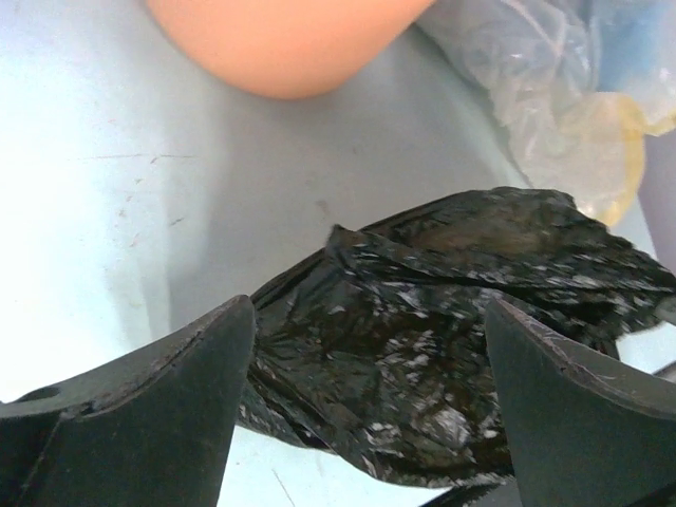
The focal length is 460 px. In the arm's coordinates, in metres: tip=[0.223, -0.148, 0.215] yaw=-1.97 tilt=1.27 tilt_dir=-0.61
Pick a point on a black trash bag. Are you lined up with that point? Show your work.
Black trash bag: pixel (371, 388)
Where the gripper would land, going straight down: (204, 361)
Error right in the picture ≈ 0.054 m
Error up in the picture ≈ -0.021 m
Picture right, in the arm's axes = (cos(yaw), sin(yaw)) = (cos(-1.97), sin(-1.97)) = (-0.389, -0.921)
Picture up, in the arm's axes = (-sin(yaw), cos(yaw)) = (0.921, -0.389)
Move = error right × picture right + error up × picture up = 0.054 × (-0.389, -0.921) + (-0.021) × (0.921, -0.389) = (-0.040, -0.042) m
Goal = tip + move = (0.223, -0.148) + (-0.040, -0.042) = (0.183, -0.190) m
Length of the move = √((-0.040)² + (-0.042)²) = 0.058 m
Lined up (within 0.02 m)? 0.058 ≥ 0.02, so no
